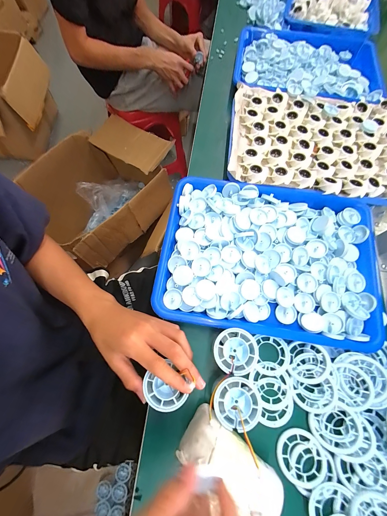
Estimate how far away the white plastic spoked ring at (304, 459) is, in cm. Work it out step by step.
Endpoints: (299, 428), (299, 489)
Physical size ~ 7.7 cm
Apparent size = 489 - 428 = 61 px
Focal length ~ 210 px
Distance = focal length * physical size / apparent size = 210 * 7.7 / 61 = 26.5 cm
